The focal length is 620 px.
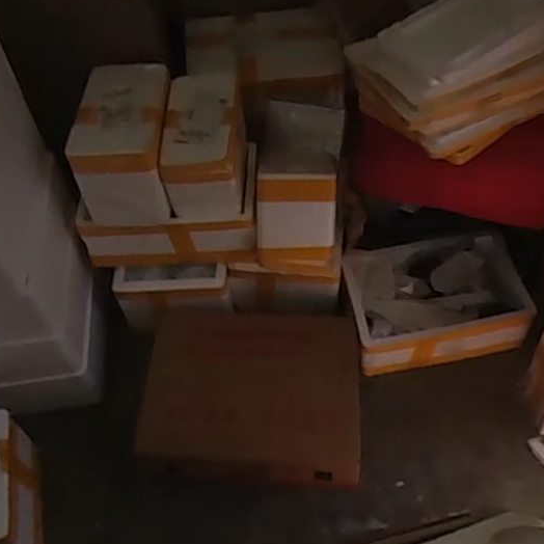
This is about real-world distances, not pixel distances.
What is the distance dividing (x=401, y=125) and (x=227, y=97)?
0.331 m

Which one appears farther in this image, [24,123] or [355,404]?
[355,404]

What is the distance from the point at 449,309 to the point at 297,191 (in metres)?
0.394

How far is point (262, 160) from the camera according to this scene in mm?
1345

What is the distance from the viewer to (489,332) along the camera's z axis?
3.872 ft

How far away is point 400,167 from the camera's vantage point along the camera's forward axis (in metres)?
1.075

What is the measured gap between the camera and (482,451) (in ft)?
3.730

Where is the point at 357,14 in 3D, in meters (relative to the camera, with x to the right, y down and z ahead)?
(0.170, -0.512, 1.224)

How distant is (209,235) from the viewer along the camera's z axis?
1158 millimetres

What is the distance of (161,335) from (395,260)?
0.491m

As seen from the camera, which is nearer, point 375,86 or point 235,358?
point 375,86

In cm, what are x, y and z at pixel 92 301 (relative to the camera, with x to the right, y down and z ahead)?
(-35.6, 5.9, 123.6)

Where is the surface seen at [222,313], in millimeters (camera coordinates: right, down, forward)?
(-96, 80, 1214)

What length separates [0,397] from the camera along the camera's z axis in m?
1.162

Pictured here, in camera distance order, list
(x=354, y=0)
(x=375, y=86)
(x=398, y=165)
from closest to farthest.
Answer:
(x=375, y=86) → (x=398, y=165) → (x=354, y=0)

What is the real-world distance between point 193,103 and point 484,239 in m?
0.654

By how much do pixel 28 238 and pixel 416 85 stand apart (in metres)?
0.647

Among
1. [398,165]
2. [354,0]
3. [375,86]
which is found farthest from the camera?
[354,0]

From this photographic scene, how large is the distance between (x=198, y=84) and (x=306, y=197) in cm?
28.9

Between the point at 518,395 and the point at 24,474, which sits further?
the point at 518,395

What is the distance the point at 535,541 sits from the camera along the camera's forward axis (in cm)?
45.7

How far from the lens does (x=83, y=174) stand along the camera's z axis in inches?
40.64

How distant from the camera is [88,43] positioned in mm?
1190
